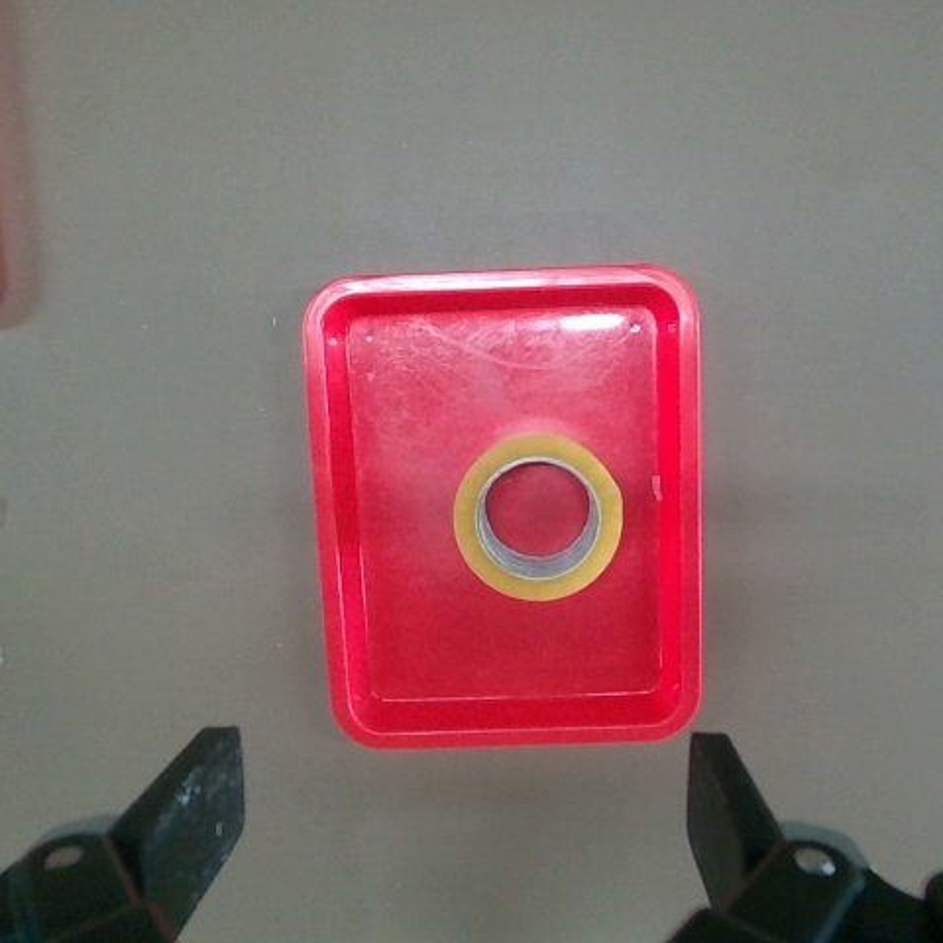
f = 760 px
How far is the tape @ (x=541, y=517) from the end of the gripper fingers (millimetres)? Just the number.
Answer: 392
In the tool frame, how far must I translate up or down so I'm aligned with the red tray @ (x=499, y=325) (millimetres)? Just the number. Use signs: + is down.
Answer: -121
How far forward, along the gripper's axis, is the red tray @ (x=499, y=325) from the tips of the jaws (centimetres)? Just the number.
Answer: 38.9
